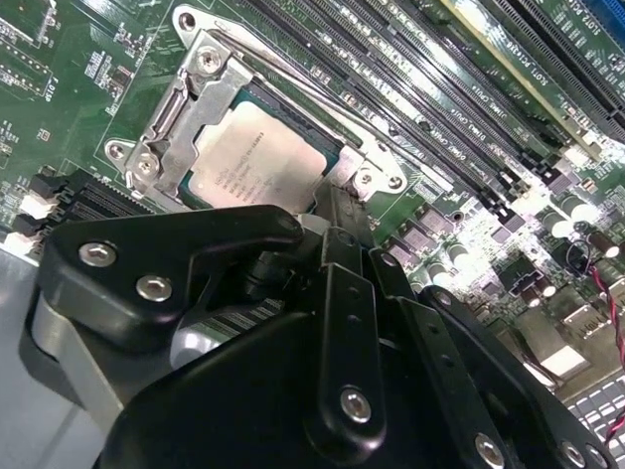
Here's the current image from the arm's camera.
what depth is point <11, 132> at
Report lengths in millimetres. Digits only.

149

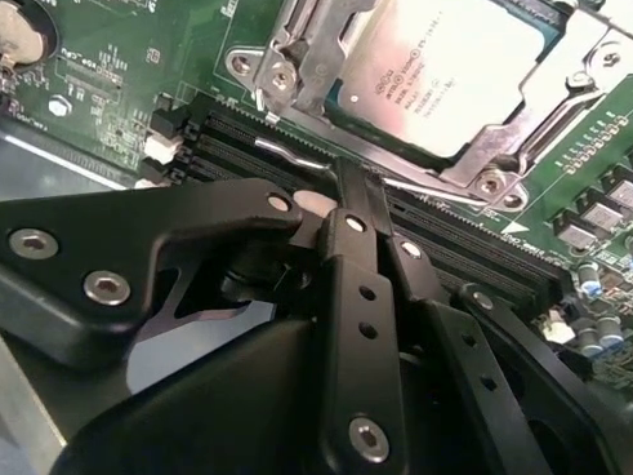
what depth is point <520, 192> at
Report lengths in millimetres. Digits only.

160

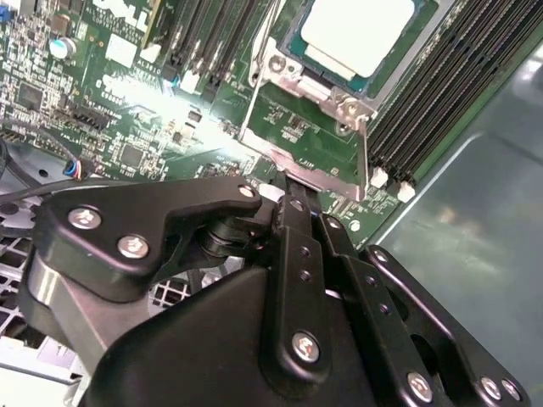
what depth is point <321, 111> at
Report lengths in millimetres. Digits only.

189

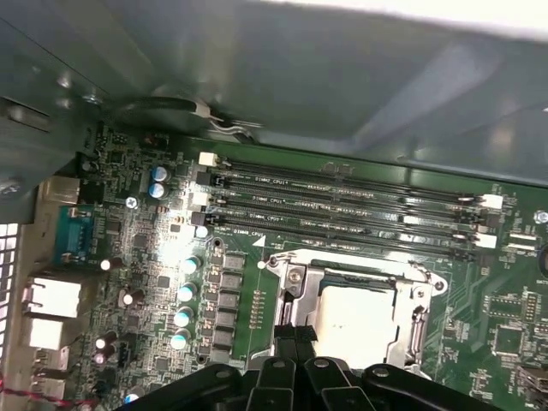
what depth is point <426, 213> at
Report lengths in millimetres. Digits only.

188

